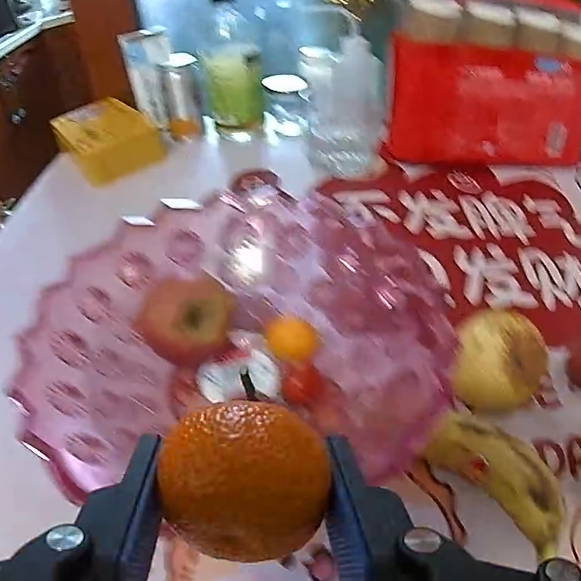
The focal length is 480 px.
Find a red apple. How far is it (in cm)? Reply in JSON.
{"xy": [185, 320], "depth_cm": 31.1}
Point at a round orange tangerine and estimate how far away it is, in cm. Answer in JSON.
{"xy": [242, 481], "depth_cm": 9.1}
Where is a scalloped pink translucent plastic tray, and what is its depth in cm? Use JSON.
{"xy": [98, 392], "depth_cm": 30.8}
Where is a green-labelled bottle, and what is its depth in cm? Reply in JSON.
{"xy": [234, 87], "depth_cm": 52.6}
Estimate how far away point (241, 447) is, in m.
0.094
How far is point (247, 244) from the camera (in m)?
0.375
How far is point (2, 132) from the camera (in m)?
1.520
